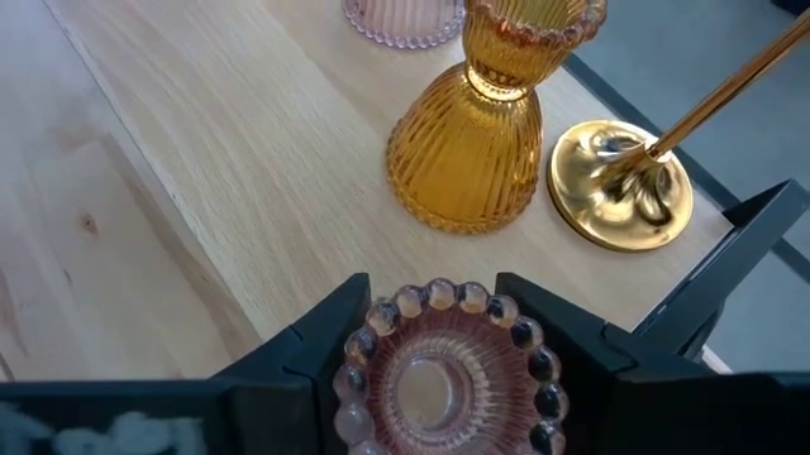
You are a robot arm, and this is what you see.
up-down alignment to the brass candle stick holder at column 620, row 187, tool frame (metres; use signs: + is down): -0.009
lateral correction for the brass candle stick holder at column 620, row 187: right
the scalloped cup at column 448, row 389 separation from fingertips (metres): 0.043
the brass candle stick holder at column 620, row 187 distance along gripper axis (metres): 0.073
